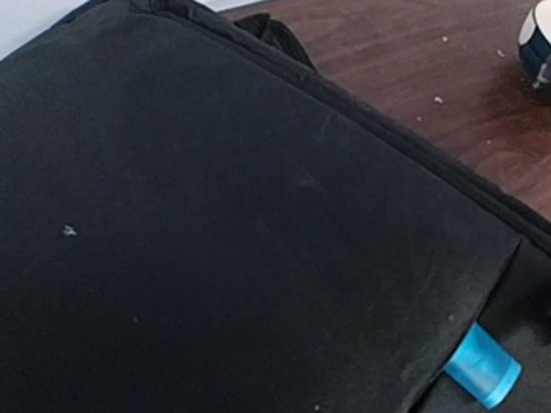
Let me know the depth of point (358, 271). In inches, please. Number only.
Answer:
7.6
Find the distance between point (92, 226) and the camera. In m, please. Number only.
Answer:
0.194
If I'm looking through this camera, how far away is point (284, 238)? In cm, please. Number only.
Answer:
19.9
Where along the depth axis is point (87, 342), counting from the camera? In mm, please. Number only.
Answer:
172
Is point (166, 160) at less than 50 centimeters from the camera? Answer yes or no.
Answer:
Yes.
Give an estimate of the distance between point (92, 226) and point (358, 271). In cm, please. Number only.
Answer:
10.4
